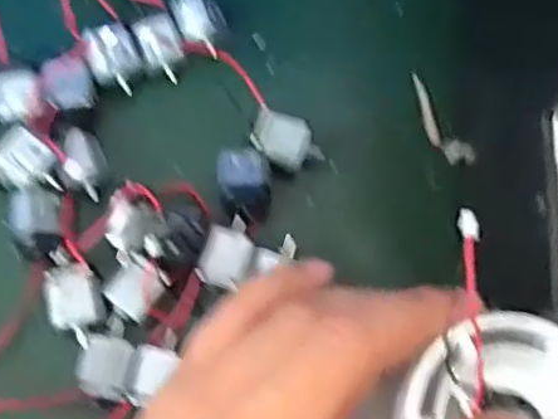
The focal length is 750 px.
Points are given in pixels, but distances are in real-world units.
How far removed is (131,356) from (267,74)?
0.13 metres

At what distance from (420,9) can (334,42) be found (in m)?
0.04

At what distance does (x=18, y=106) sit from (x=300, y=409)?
16.9 centimetres

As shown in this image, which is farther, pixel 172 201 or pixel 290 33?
pixel 290 33

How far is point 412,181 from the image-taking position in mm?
299

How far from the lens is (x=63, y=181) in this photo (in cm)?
27.0

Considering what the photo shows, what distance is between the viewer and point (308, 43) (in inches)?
12.37

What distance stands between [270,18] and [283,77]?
0.090 ft

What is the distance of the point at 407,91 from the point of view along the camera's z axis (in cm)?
30.9

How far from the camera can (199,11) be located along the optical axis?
29.1cm

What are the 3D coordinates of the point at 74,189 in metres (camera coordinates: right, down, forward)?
(-0.077, -0.008, 0.273)

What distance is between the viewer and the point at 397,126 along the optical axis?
0.31m

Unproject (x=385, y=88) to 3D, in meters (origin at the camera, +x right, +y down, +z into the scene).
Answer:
(0.043, -0.050, 0.311)

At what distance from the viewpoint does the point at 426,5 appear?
12.40 inches

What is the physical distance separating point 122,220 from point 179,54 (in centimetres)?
7.3

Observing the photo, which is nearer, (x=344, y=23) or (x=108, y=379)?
(x=108, y=379)

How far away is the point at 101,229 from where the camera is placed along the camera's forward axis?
0.27m

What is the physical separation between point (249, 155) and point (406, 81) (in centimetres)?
7.7

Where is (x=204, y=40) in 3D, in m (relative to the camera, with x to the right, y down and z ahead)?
(-0.030, -0.068, 0.294)

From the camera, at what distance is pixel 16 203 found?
26.7cm

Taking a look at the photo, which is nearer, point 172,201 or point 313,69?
point 172,201
